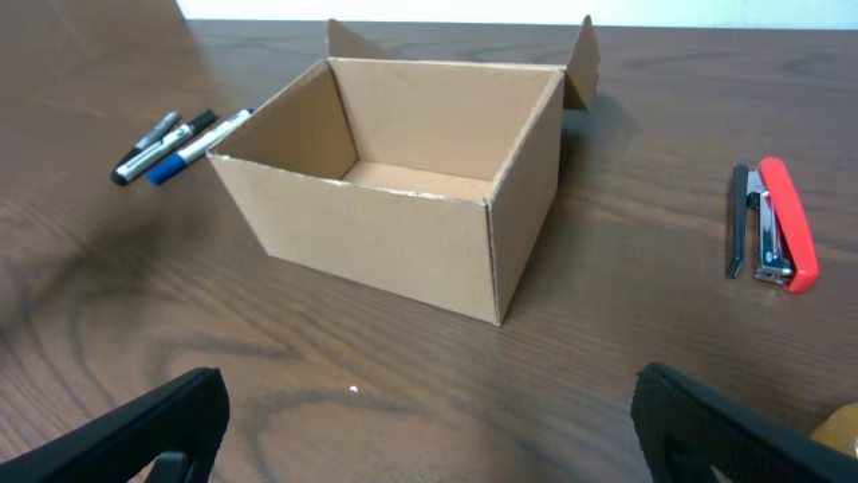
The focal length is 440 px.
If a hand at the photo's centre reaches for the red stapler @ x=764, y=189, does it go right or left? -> right
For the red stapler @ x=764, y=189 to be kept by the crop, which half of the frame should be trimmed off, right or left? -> left
